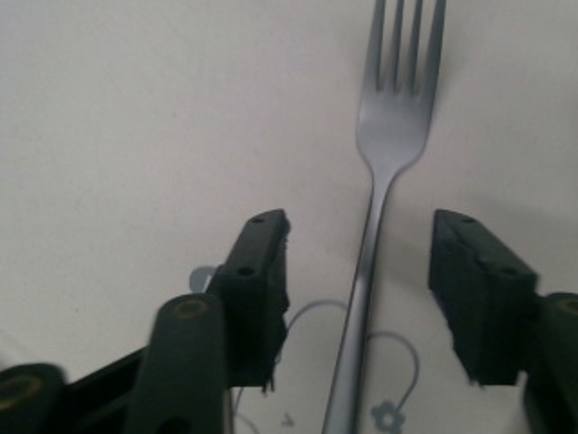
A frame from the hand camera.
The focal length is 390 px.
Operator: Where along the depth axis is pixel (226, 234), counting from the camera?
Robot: 15.1 cm.
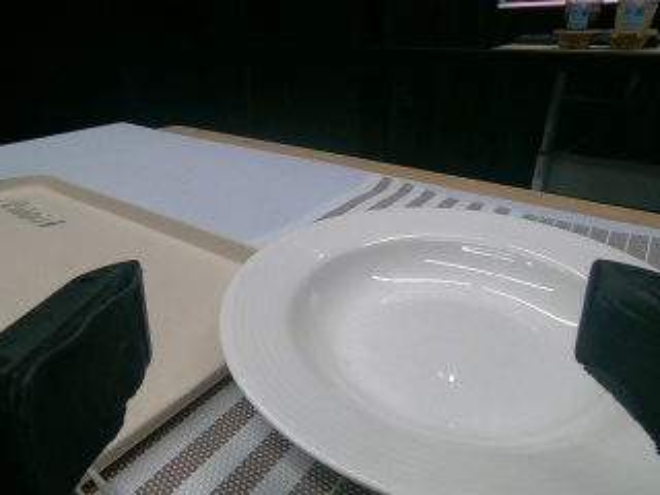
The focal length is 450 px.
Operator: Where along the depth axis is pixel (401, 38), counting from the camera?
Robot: 148.4 cm.
